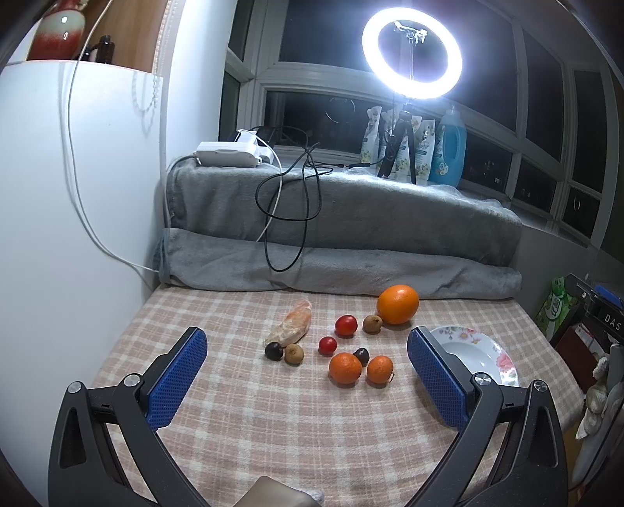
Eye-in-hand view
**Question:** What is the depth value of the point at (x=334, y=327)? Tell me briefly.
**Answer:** Looks like 0.364 m.

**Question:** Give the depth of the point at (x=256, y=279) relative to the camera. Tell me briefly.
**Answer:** 0.418 m, roughly.

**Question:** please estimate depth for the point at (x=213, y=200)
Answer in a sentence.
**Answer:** It's about 0.407 m away.

